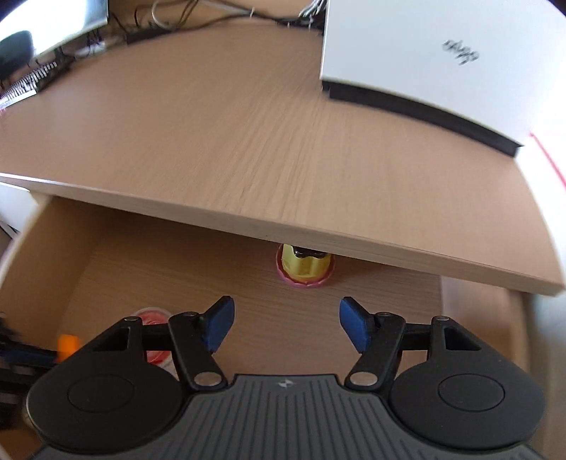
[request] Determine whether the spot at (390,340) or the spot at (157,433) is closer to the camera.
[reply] the spot at (157,433)
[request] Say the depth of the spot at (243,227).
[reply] 91 mm
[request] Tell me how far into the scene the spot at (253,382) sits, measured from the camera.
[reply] 55 mm
